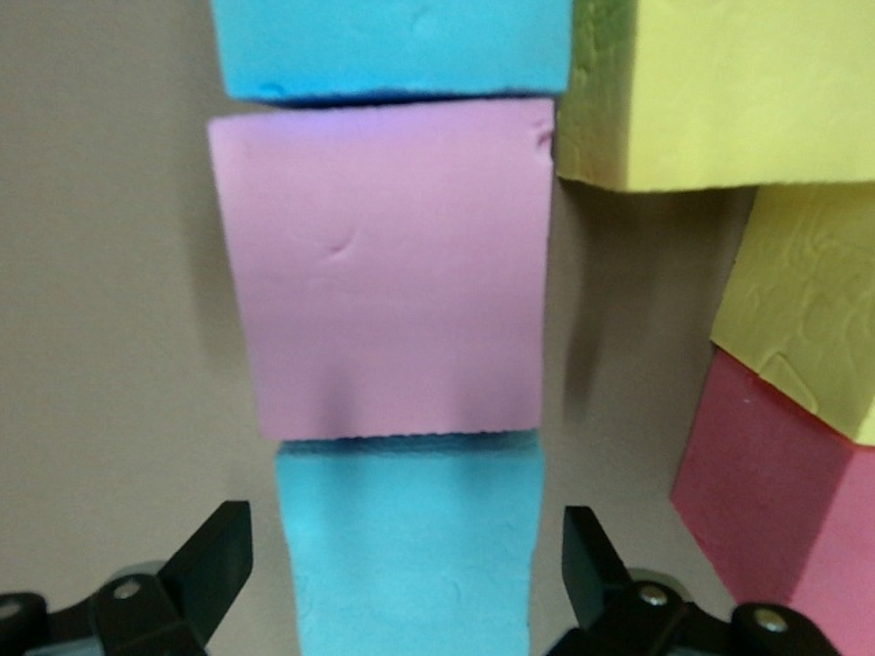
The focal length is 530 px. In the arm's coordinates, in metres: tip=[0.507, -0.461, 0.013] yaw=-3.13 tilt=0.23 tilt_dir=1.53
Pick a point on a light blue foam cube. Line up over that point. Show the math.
Light blue foam cube: pixel (405, 602)
Spot straight below the gripper: (408, 534)
Gap right in the image ≈ 0.003 m
Gap up in the image ≈ 0.012 m (as if seen from straight overhead; perspective puts the point's pixel below the landing spot)
Image right, in the arm's axes = (cos(yaw), sin(yaw)) = (cos(-3.13), sin(-3.13)) = (-1.000, -0.012)
Image up, in the arm's axes = (-sin(yaw), cos(yaw)) = (0.012, -1.000)
Move = gap right * image right + gap up * image up = 0.003 * (-1.000, -0.012) + 0.012 * (0.012, -1.000) = (-0.003, -0.012) m
Goal = tip + move = (0.507, -0.461) + (-0.003, -0.012) = (0.504, -0.473) m
Distance to move = sqrt((-0.003)^2 + (-0.012)^2) = 0.012 m
Lined up before moving (within 0.02 m)? 0.012 < 0.02, so yes
